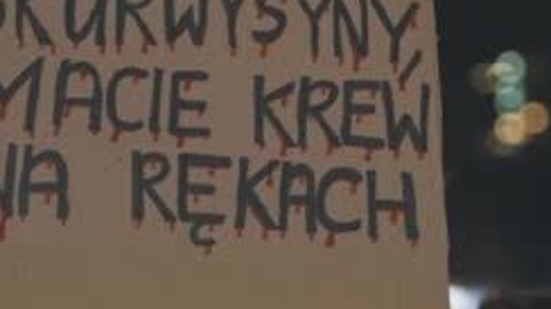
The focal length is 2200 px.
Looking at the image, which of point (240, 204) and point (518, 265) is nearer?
point (240, 204)

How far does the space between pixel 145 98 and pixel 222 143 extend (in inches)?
5.7

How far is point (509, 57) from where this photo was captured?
16.6 m

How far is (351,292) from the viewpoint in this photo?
343 cm

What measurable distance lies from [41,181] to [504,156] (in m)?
24.3

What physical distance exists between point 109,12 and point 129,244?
1.30 feet

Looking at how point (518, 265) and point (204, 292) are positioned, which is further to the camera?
point (518, 265)

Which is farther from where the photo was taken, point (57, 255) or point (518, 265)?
point (518, 265)

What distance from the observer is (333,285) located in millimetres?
3446

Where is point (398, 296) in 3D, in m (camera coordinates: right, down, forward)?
(0.19, 0.22, 3.41)

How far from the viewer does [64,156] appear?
352 cm

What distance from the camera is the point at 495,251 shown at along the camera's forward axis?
3544 centimetres

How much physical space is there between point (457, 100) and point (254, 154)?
14548 mm

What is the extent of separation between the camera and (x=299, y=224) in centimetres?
352

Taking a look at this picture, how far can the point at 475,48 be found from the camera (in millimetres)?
12342

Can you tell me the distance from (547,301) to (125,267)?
1.09 metres

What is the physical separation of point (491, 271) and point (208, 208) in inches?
1372

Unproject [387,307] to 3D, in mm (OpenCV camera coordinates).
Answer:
(172, 236, 3384)

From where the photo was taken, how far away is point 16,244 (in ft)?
11.3

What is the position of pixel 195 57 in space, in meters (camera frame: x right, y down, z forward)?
(-0.13, -0.16, 3.62)

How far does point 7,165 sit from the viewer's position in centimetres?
346
